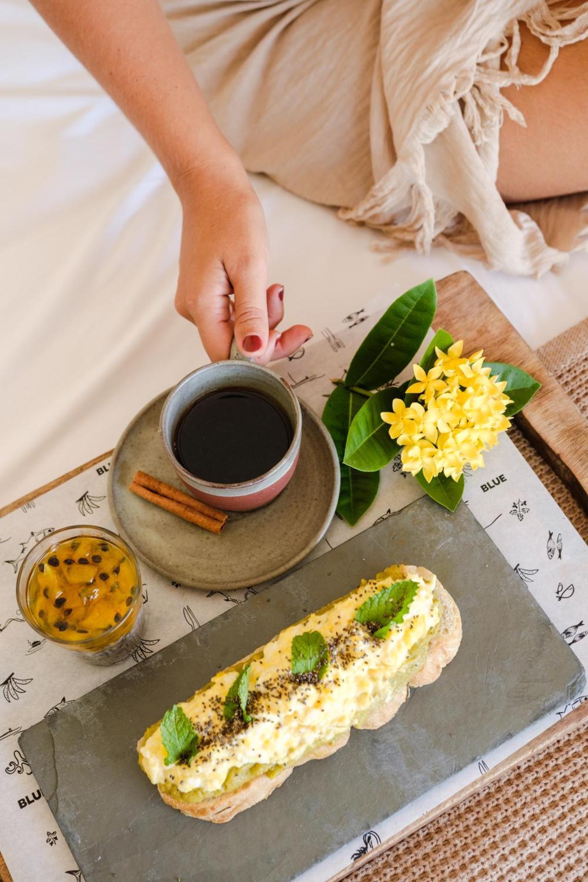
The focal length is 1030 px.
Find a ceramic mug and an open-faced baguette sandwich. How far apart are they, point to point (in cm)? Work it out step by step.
Ceramic mug: pixel (233, 380), depth ≈ 63.4 cm
Open-faced baguette sandwich: pixel (301, 694), depth ≈ 59.0 cm
Offset in the image plane ≈ 18.7 cm
Depth offset = 63.4 − 59.0 = 4.4 cm
Straight-line distance = √(offset in the image plane² + depth offset²) = √(18.7² + 4.4²) = 19.2 cm
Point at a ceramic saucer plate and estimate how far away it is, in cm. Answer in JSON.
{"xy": [242, 532], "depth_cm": 65.1}
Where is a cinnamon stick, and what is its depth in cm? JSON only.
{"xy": [179, 509], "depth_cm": 64.9}
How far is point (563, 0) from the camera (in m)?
0.690
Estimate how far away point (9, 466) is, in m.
0.735
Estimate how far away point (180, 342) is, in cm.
76.9
